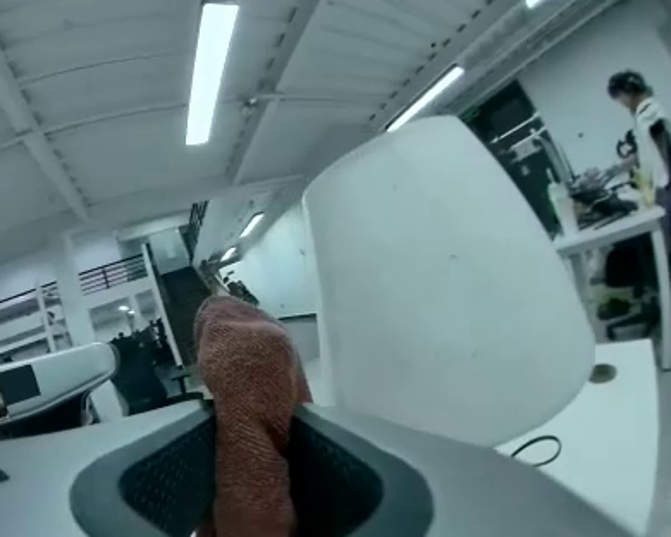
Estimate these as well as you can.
<question>How far away does the surface at column 329, row 148 sit from the point where this was shot? Round it.</question>
<answer>It's roughly 12ft from the lens.</answer>
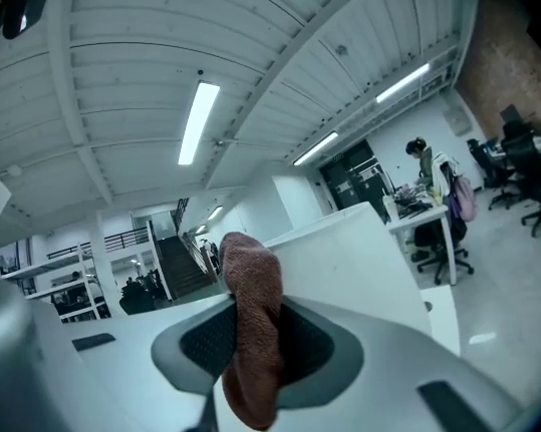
<question>How far away does the surface at column 308, row 211 sit from the point where this was shot? Round it.</question>
<answer>It's roughly 13ft from the lens.</answer>
